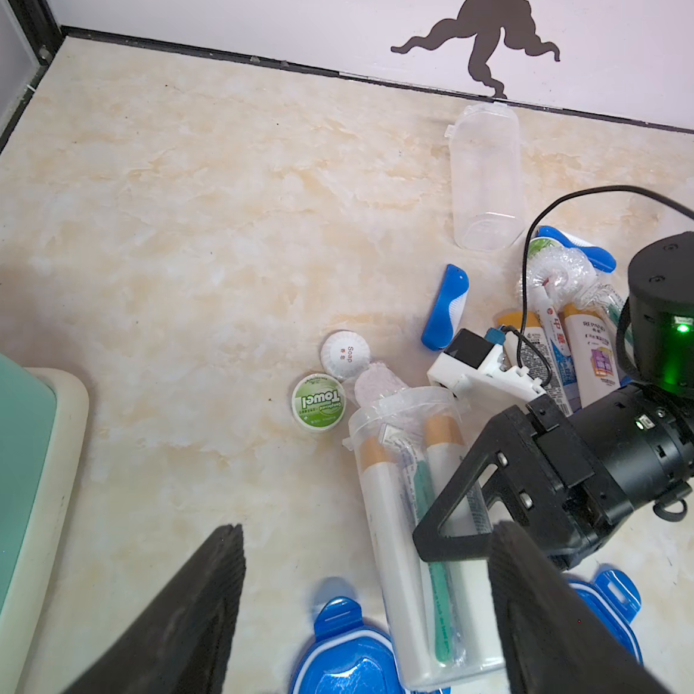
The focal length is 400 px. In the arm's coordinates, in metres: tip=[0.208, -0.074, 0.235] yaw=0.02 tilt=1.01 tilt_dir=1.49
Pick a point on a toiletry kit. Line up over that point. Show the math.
Toiletry kit: at (383, 517)
Spot straight below the gripper: (317, 565)
Error right in the picture ≈ 0.032 m
Error up in the picture ≈ 0.021 m
Picture right, in the arm's axes = (cos(yaw), sin(yaw)) = (cos(0.02), sin(0.02)) = (1.000, 0.020)
Picture up, in the arm's axes = (-sin(yaw), cos(yaw)) = (-0.020, 1.000)
Move = error right · picture right + error up · picture up = 0.032 · (1.000, 0.020) + 0.021 · (-0.020, 1.000) = (0.032, 0.022) m
Target = tip + move = (0.208, -0.074) + (0.032, 0.022) = (0.240, -0.052) m
Distance to move = √(0.032² + 0.022²) = 0.039 m
Lined up before moving (within 0.02 m)? 0.039 ≥ 0.02, so no
